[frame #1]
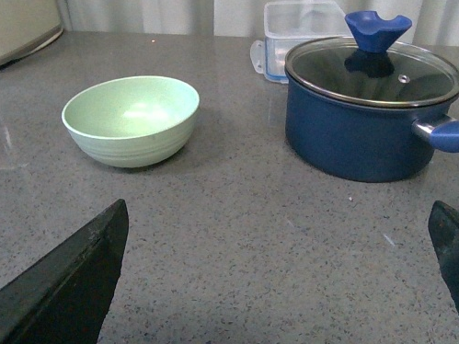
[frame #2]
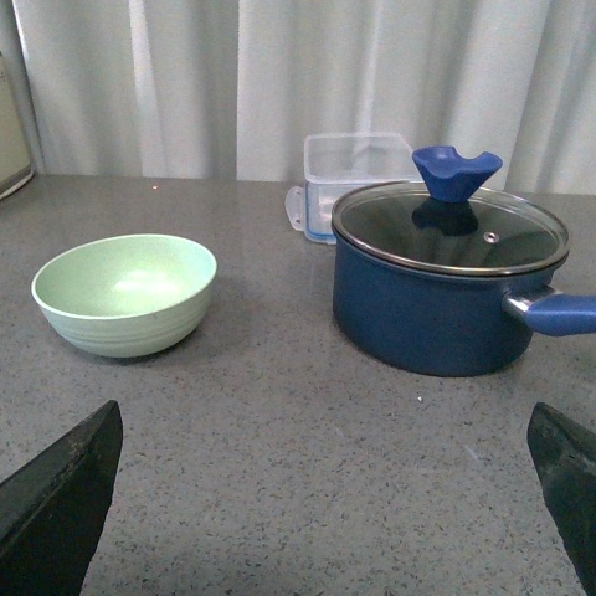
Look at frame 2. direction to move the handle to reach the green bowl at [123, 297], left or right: left
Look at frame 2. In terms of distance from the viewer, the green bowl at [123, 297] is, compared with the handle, farther.
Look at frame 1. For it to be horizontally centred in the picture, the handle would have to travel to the left.
